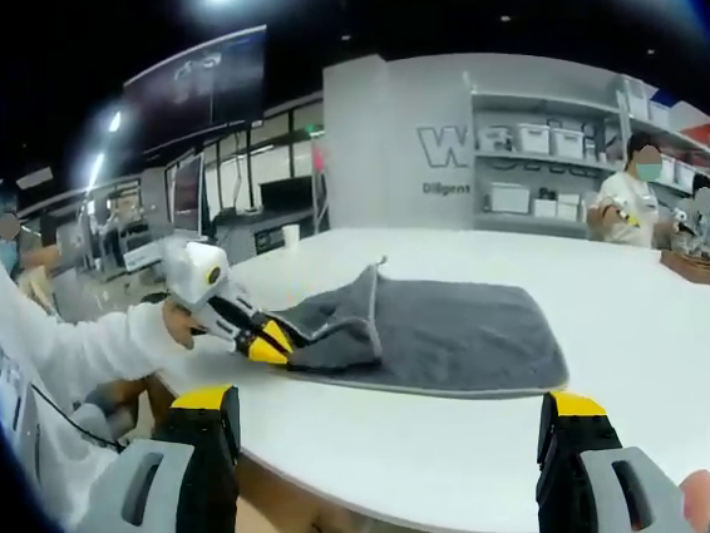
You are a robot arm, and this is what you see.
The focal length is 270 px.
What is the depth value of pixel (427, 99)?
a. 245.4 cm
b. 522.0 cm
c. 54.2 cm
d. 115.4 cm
a

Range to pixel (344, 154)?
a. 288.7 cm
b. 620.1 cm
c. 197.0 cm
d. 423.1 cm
a

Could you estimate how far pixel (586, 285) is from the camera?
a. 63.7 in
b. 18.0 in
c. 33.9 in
b

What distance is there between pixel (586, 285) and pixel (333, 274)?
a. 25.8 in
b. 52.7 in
a

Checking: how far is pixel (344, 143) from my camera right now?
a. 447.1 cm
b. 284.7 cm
b

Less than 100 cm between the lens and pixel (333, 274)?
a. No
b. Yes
b

